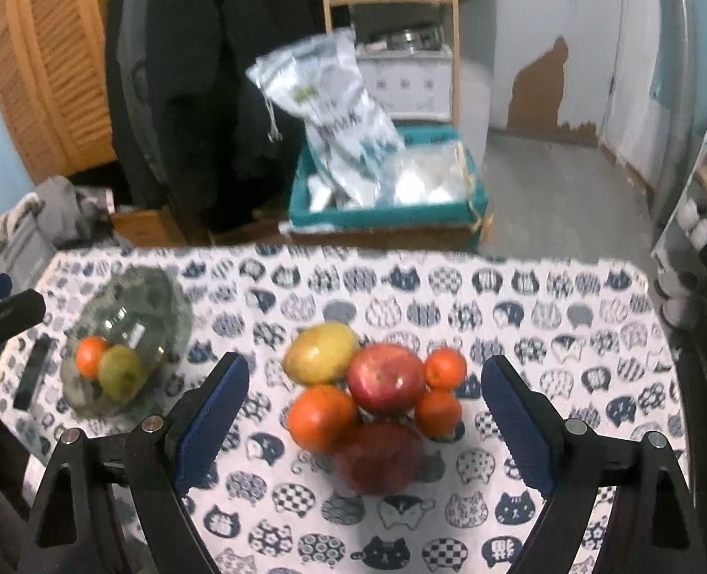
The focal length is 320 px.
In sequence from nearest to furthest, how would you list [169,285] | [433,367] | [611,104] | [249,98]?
[433,367] → [169,285] → [249,98] → [611,104]

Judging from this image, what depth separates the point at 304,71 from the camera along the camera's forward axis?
0.478 m

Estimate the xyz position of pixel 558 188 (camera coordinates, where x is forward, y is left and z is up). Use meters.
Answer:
(1.099, -0.846, 0.399)

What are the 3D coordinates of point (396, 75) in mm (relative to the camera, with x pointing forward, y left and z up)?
(608, -92, 470)

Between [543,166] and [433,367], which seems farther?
[543,166]

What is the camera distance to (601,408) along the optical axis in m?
0.261

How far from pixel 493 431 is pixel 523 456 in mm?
248

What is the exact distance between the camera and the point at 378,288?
1.279ft

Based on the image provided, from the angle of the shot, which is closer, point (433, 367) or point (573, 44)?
point (433, 367)

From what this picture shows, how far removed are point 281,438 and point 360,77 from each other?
0.628 metres

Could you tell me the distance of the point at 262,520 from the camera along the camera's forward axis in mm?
238

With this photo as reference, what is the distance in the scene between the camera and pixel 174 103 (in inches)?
18.28

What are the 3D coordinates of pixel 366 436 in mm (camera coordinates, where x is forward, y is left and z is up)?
(242, -9, -121)

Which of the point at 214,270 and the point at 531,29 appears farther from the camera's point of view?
the point at 531,29

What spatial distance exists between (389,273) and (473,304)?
10.9 cm

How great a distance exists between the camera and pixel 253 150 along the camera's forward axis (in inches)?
25.17

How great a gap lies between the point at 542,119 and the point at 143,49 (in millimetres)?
1707

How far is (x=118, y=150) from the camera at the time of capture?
591 millimetres

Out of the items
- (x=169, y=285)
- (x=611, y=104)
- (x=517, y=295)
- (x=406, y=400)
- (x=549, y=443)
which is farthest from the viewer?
(x=611, y=104)

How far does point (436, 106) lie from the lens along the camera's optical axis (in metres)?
0.654

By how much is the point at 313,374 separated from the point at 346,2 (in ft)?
2.442

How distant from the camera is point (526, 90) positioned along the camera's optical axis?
3.951ft

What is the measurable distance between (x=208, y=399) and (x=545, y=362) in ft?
1.156
